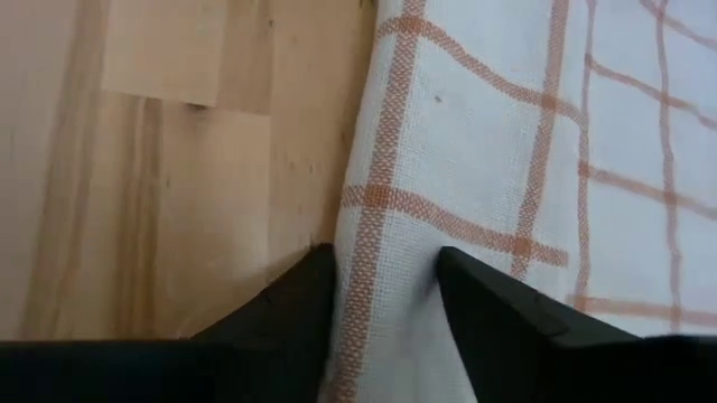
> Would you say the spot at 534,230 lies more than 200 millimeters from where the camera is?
no
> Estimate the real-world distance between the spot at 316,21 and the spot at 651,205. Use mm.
169
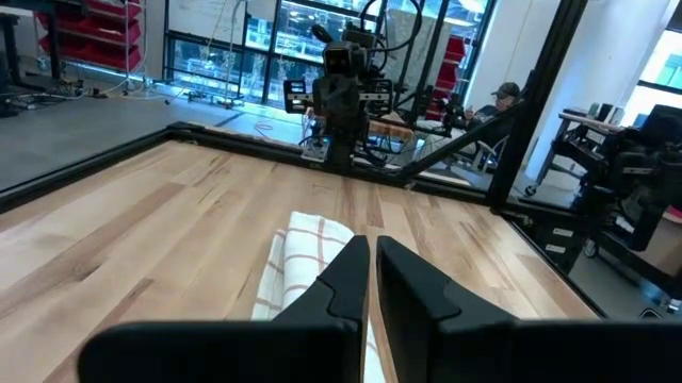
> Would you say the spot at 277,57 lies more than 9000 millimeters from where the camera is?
no
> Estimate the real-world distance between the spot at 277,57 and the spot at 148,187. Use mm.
3833
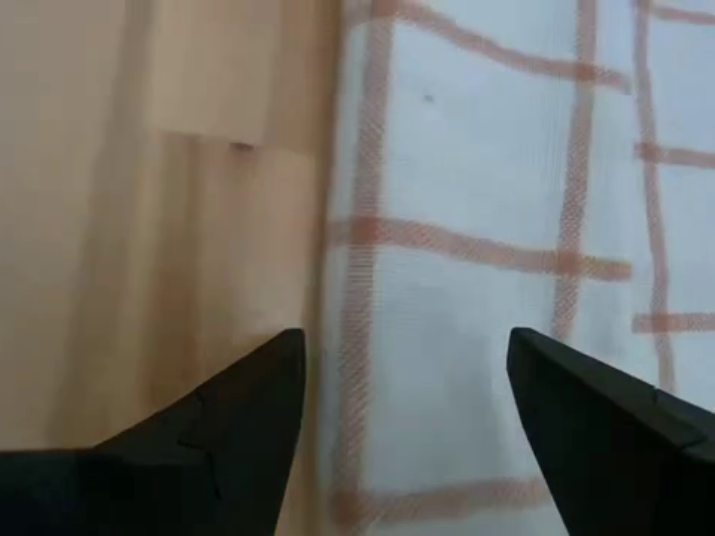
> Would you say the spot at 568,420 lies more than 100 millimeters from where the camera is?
no
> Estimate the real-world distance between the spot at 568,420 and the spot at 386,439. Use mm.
46
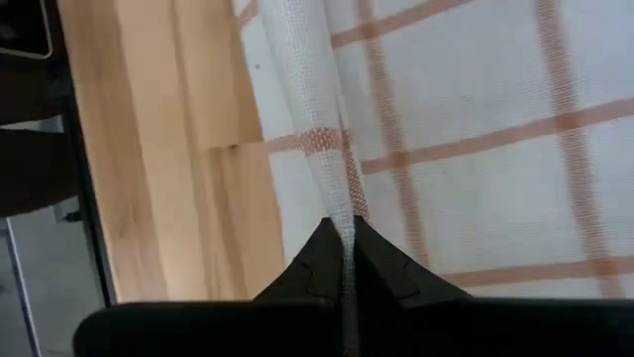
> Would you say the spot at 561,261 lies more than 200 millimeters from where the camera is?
no
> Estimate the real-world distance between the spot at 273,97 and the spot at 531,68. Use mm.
107
